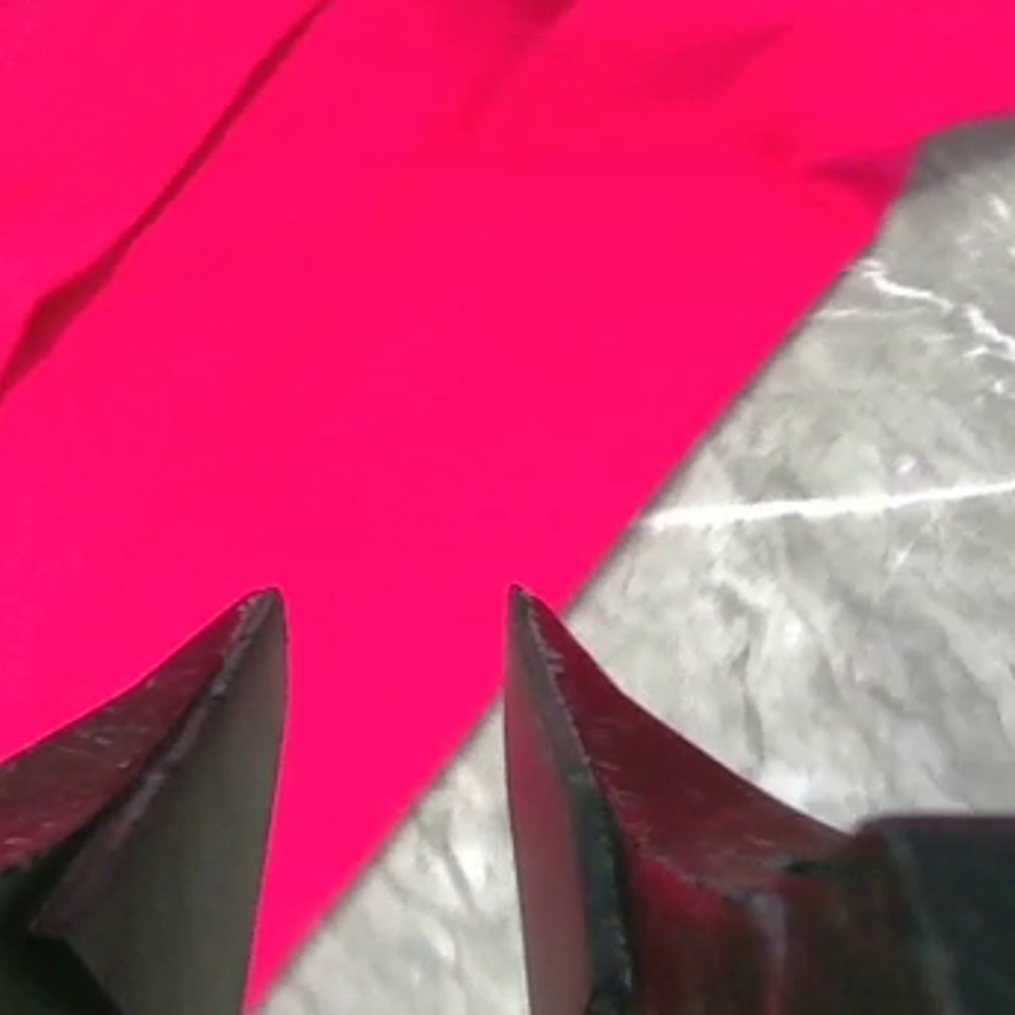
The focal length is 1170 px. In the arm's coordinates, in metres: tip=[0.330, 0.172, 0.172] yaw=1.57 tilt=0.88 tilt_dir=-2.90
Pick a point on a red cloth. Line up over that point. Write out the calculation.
Red cloth: pixel (352, 160)
Spot straight below the gripper: (584, 530)
Gap right in the picture ≈ -0.062 m
Gap up in the picture ≈ 0.097 m
Picture right, in the arm's axes = (cos(yaw), sin(yaw)) = (cos(1.57), sin(1.57)) = (0.001, 1.000)
Picture up, in the arm's axes = (-sin(yaw), cos(yaw)) = (-1.000, 0.001)
Move = gap right × picture right + gap up × picture up = -0.062 × (0.001, 1.000) + 0.097 × (-1.000, 0.001) = (-0.097, -0.062) m
Target = tip + move = (0.330, 0.172) + (-0.097, -0.062) = (0.233, 0.110) m
Length of the move = √((-0.097)² + (-0.062)²) = 0.115 m
Already lined up (within 0.02 m)? 0.115 ≥ 0.02, so no
